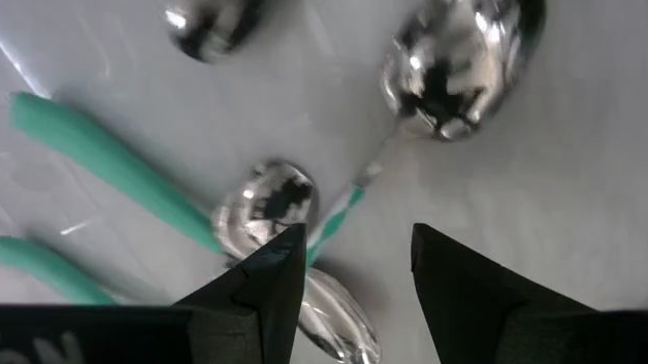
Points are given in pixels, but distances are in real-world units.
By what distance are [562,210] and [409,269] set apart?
58 mm

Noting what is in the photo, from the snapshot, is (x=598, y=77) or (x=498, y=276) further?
(x=598, y=77)

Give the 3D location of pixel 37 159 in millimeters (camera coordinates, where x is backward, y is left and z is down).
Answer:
(-167, 144, -11)

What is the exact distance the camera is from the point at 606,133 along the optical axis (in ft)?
0.318

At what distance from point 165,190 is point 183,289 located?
0.219ft

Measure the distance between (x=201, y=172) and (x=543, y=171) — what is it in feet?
0.415

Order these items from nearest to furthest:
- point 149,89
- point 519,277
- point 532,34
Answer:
1. point 519,277
2. point 532,34
3. point 149,89

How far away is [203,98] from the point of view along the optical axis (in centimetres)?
12.6

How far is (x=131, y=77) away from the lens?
0.432 feet

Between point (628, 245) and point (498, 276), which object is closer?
point (498, 276)

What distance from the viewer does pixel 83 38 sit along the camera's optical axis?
0.431 ft

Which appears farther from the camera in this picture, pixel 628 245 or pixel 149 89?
pixel 149 89

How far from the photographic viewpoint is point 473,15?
0.089m

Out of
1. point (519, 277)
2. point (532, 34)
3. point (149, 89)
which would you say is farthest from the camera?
point (149, 89)

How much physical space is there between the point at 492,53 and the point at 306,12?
57 millimetres

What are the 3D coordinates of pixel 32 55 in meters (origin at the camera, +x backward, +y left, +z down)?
(-0.142, 0.123, -0.054)

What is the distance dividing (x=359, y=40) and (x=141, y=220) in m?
0.135

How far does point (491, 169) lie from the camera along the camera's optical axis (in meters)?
0.110

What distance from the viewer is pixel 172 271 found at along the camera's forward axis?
0.581ft

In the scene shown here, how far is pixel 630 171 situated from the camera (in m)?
0.099

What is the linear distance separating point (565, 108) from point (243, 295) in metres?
0.102

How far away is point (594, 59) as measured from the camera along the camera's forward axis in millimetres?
90

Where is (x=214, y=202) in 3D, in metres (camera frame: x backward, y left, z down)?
(-0.146, 0.048, 0.009)
